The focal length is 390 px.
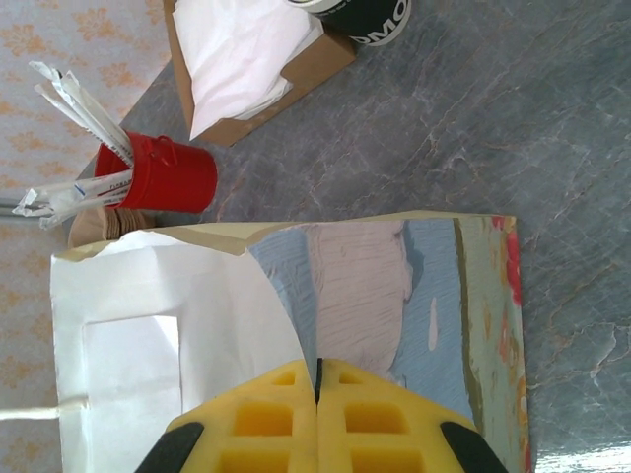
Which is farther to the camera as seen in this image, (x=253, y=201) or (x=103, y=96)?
(x=103, y=96)

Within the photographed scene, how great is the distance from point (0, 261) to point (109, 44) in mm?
516

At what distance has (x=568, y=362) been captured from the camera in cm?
28.0

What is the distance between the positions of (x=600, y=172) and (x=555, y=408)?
0.575 ft

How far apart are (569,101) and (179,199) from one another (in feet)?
1.374

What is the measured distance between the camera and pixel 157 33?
566 millimetres

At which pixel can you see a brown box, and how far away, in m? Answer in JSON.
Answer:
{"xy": [325, 61], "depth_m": 0.382}

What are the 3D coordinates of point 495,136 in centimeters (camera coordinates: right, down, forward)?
(14.4, -7.9, 31.3)

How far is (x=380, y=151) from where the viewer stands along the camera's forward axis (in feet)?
1.227

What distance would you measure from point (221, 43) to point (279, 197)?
0.645ft

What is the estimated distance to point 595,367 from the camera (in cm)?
27.0

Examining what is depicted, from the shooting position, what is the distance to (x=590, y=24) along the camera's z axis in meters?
0.276

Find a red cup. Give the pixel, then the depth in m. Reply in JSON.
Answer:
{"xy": [163, 177], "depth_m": 0.451}

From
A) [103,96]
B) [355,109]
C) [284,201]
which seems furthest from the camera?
[103,96]

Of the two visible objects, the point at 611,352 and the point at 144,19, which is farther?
the point at 144,19

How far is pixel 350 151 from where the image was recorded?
394mm

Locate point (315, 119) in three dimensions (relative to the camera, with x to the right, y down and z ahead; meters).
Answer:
(-0.005, -0.124, 0.421)

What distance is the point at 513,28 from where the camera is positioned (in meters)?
0.306

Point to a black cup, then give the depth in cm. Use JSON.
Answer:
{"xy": [370, 15], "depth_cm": 32.1}

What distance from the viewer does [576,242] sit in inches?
10.97
